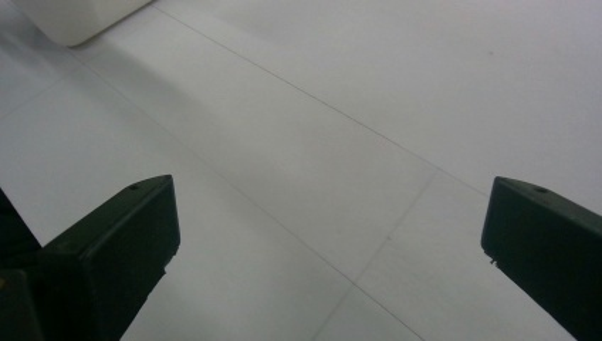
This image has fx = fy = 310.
The camera's distance to the surface at 101,63 comes out to 11.1in.
From the camera's viewpoint, the closer of the surface at 362,296 and the surface at 74,186 is the surface at 362,296.
Between the surface at 244,93 and the surface at 494,320, the lens is nearest to the surface at 494,320.
Seen from the camera, the surface at 507,110 lies at a depth of 8.5in.
The z-distance from the camera to the surface at 230,159 is 8.6in.
The segment joining the surface at 494,320 and the surface at 507,110 has a length of 5.6in.
